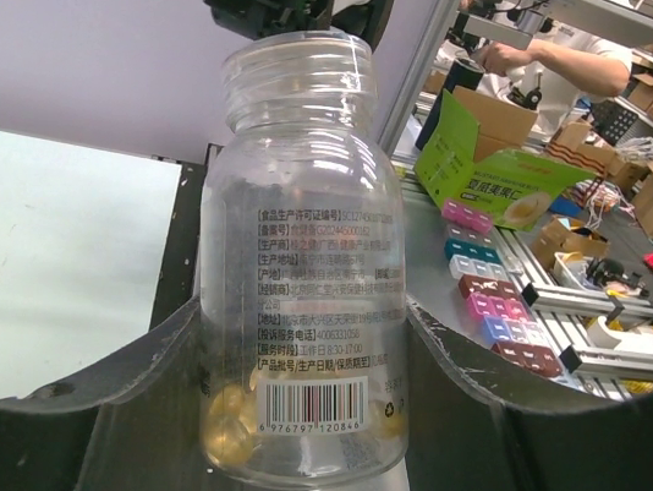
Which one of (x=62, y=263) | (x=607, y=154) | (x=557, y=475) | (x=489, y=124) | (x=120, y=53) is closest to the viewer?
(x=557, y=475)

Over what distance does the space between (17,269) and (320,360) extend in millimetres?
525

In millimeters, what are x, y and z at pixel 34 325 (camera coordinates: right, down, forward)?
(-289, 79, 463)

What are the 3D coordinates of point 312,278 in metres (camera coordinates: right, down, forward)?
(-0.003, 0.007, 0.100)

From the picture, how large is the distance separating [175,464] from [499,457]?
0.201 feet

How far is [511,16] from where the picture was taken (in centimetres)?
91.1

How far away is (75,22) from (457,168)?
2.121 feet

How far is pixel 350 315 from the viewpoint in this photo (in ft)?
0.34

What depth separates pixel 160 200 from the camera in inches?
26.45

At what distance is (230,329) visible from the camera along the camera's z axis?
0.339 feet

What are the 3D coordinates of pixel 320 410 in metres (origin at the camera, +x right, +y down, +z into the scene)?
(-0.001, 0.033, 0.098)

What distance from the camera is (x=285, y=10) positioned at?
31.0cm

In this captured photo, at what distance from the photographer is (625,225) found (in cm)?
348.4

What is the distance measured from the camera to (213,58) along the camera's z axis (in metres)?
0.72

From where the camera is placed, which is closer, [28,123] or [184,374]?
[184,374]

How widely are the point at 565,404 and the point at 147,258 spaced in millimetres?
572

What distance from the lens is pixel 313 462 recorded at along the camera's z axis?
97mm

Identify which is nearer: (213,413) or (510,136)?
(213,413)

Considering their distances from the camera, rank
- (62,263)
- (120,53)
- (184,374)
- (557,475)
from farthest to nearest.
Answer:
1. (120,53)
2. (62,263)
3. (184,374)
4. (557,475)

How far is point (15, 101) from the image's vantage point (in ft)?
2.32

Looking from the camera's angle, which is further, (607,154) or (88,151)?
(607,154)
